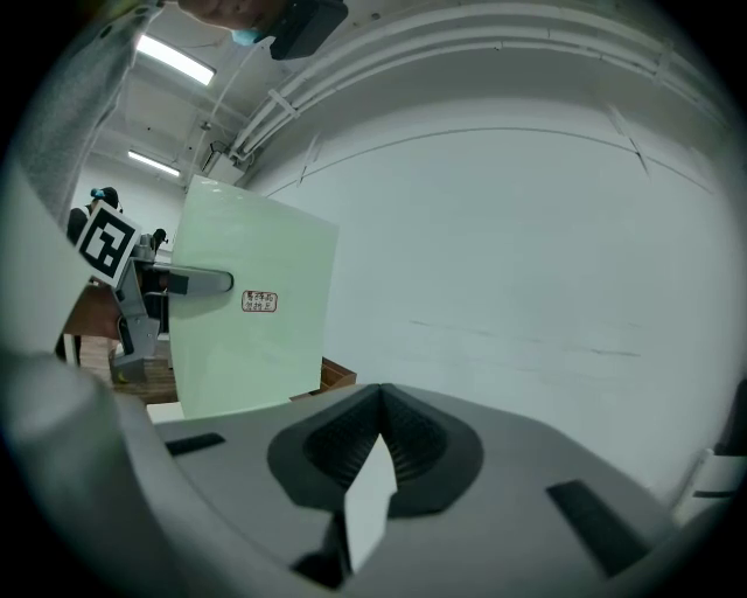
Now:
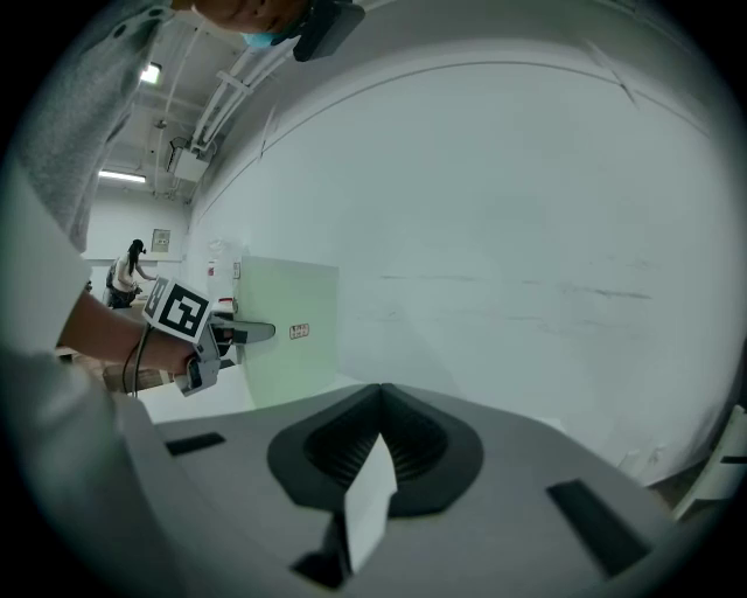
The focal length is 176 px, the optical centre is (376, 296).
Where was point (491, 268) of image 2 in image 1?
[506, 326]
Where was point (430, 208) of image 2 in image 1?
[460, 268]
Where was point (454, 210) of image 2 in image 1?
[480, 274]
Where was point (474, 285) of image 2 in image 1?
[490, 339]
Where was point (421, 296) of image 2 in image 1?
[444, 343]
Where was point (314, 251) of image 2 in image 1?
[349, 287]
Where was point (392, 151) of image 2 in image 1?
[431, 209]
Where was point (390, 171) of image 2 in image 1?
[428, 227]
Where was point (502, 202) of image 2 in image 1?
[521, 271]
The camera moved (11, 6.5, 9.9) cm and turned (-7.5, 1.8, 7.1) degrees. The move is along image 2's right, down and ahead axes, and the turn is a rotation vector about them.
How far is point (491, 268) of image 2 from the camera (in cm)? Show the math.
In image 1: (506, 326)
Lens distortion: too large to triangulate
Depth by eye ≈ 48.0 cm
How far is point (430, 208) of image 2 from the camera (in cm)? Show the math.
In image 1: (460, 268)
Lens distortion: too large to triangulate
Depth by eye ≈ 55.4 cm
